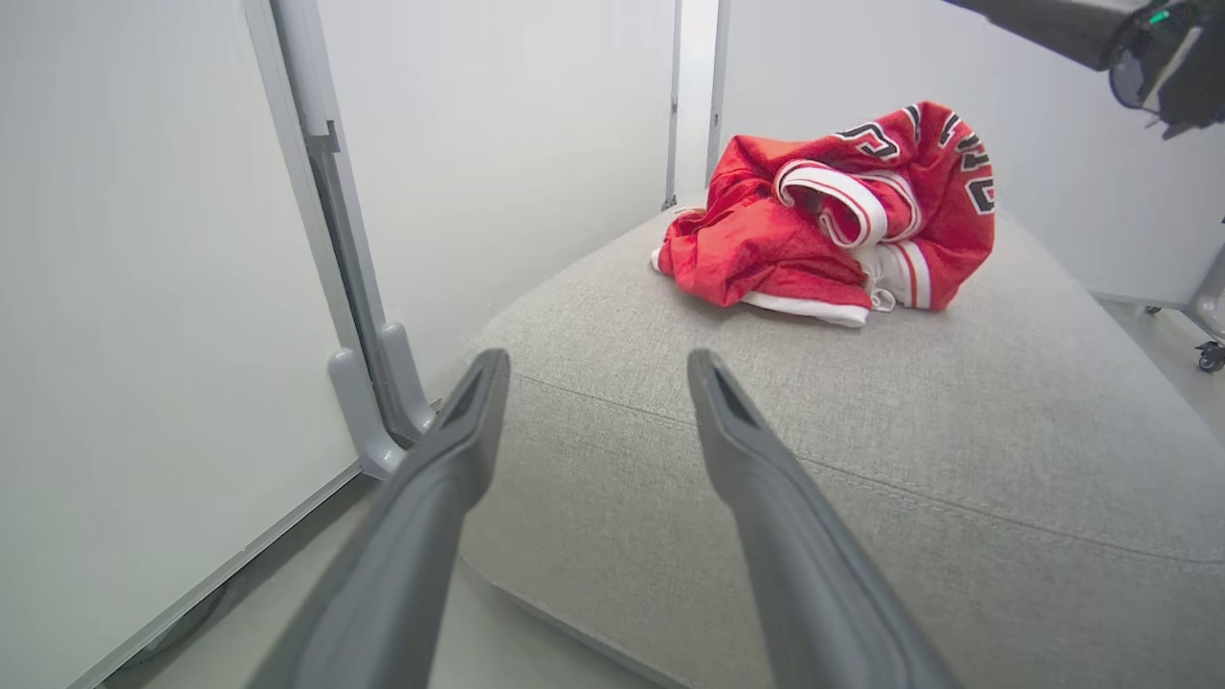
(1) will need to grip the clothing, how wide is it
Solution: About 13.9 cm
